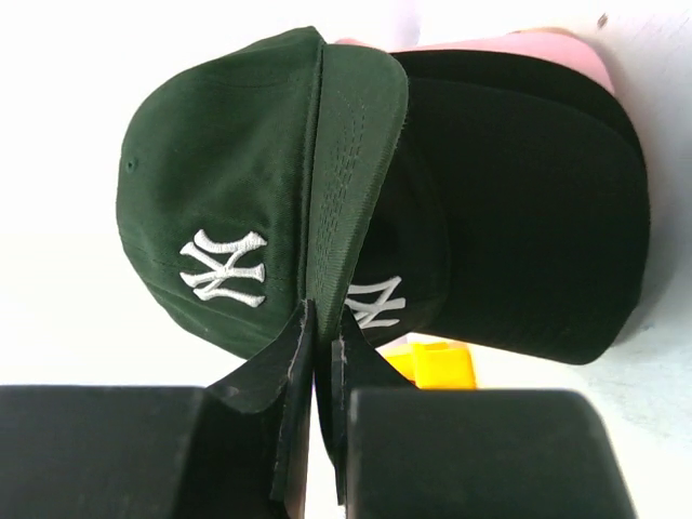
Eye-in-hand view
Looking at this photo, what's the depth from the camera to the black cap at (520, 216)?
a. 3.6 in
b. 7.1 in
b
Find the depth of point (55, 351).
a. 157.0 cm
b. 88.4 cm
b
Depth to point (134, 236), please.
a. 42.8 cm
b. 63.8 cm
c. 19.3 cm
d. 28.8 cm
c
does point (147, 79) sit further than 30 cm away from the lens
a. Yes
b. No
a
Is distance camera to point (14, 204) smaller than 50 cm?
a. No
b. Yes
a
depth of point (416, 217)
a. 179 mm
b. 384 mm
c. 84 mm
a
